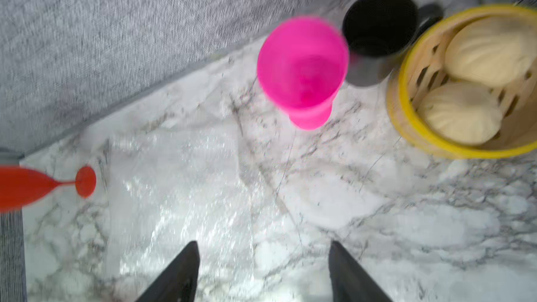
Q: Tell me where the black mug is, measured from the fingertips: x, y, z in inches, camera axes x right, y down, z forward.
A: 6.4, -7.9, 6.7
